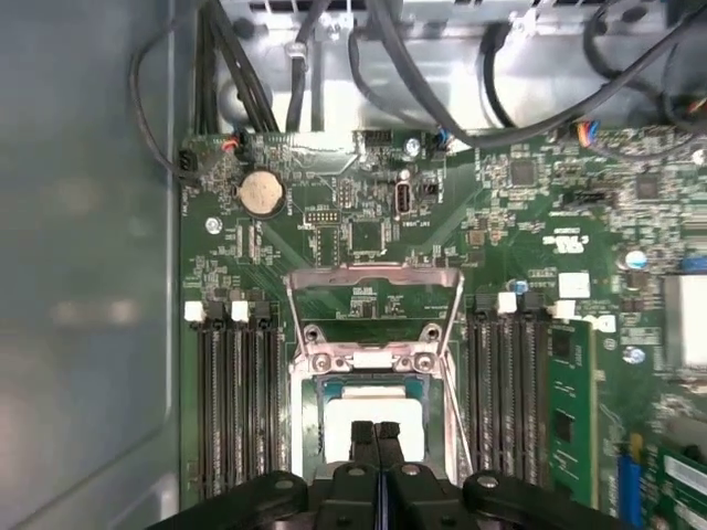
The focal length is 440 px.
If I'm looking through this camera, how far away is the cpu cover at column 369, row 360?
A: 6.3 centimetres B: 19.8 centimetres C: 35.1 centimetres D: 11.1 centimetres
B
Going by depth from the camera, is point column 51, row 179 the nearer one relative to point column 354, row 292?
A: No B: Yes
B
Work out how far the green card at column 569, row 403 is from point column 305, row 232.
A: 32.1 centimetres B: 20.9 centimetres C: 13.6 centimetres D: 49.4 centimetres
C
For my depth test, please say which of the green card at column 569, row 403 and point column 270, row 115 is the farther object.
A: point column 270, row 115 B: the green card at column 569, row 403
A
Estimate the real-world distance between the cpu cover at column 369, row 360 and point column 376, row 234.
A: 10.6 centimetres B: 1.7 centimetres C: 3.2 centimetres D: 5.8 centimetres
D
